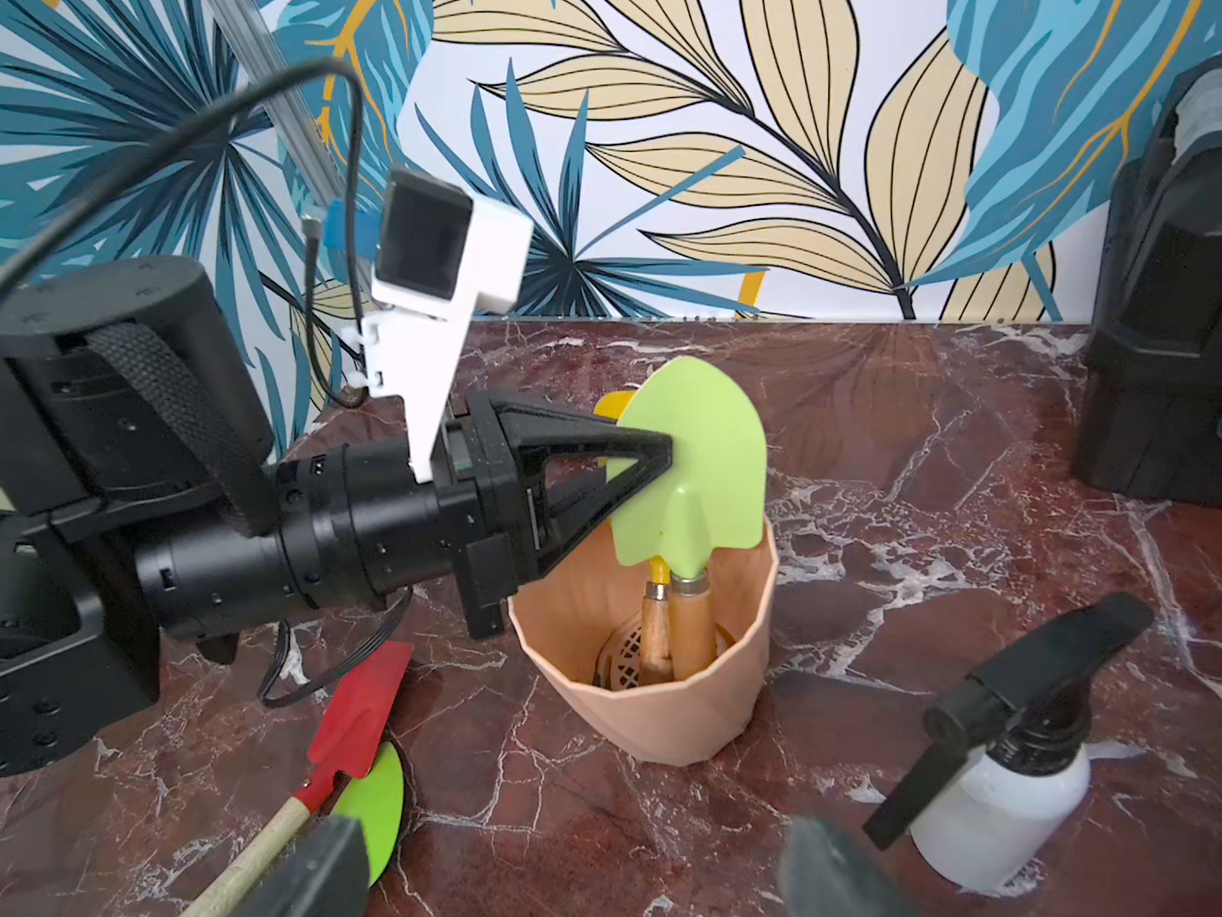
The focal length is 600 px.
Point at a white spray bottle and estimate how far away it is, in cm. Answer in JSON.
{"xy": [998, 804], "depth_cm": 21.8}
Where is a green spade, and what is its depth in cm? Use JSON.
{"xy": [704, 464], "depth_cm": 30.3}
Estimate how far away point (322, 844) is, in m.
0.085
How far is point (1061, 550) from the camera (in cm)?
37.0
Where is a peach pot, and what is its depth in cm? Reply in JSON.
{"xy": [655, 701], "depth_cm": 26.3}
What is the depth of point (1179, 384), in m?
0.309
